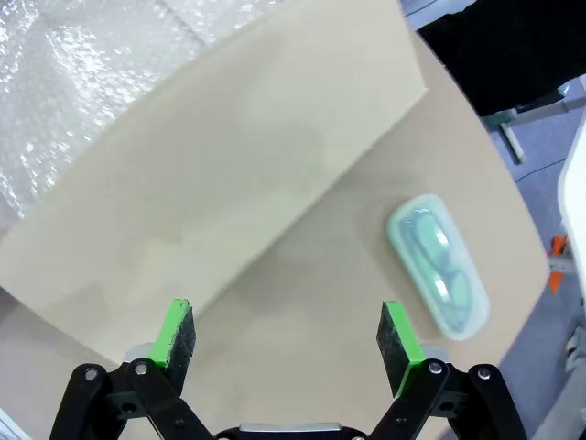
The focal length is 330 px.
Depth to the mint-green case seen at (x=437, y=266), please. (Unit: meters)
Looks like 0.314m.

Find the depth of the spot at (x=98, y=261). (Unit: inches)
Somewhere near 6.4in.

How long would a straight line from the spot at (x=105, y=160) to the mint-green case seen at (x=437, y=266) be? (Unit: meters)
approx 0.303m

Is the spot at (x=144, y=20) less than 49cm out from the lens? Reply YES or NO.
YES

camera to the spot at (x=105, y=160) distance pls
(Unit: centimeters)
14.9cm from the camera.

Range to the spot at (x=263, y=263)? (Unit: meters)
Estimated at 0.269m.

